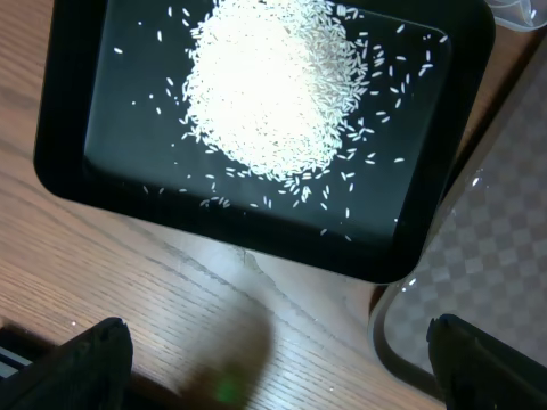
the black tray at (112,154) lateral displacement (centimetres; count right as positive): -12.7
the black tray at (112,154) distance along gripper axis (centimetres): 20.4
